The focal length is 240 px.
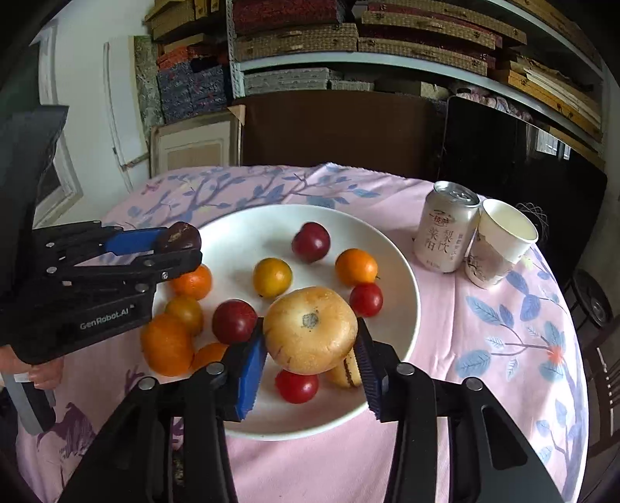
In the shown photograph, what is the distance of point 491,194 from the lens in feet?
2.351

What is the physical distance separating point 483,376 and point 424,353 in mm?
62

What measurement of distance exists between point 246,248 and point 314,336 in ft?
0.645

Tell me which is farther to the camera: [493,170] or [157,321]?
[493,170]

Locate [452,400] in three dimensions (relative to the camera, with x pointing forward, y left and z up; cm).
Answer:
(6.0, -4.7, -4.6)

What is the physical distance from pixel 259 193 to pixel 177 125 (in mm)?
1065

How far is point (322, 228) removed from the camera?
9.48 inches

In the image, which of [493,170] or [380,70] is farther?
[380,70]

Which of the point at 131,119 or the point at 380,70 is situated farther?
the point at 131,119

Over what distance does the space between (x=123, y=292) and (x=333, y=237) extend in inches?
8.65

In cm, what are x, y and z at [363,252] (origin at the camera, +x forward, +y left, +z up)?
(21.4, -4.7, 1.0)

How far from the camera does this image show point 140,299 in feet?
0.282

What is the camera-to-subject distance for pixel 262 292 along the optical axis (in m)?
0.205

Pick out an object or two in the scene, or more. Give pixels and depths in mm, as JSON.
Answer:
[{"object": "paper cup", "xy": [500, 248], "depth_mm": 179}, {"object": "large yellow fruit", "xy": [310, 331], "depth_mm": 99}, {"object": "drink can", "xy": [446, 232], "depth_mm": 211}, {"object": "pink patterned cloth", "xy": [503, 348], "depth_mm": 161}]

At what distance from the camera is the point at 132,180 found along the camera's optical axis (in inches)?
41.42

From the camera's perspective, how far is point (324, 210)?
11.05 inches

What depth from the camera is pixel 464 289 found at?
22.2cm

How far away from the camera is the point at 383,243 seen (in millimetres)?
235
